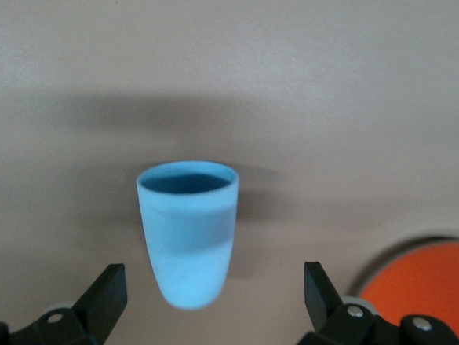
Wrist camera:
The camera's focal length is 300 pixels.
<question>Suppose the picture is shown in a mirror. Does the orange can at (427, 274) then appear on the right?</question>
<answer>no</answer>
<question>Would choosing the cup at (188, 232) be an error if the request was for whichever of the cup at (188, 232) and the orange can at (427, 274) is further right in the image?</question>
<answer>yes</answer>
